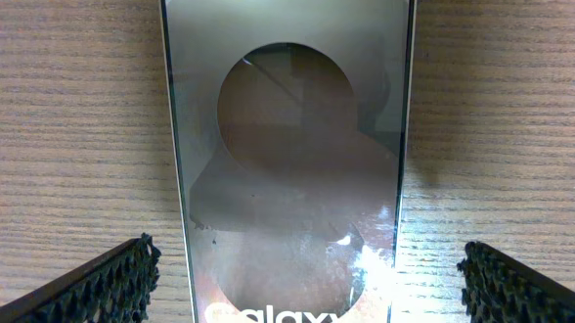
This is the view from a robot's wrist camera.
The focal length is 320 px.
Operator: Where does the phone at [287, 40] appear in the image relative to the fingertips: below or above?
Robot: above
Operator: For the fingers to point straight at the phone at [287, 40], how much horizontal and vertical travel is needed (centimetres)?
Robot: 0.8cm left / 5.8cm up
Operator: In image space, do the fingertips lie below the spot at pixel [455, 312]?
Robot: no
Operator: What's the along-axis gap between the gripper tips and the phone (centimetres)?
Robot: approx. 3.8cm
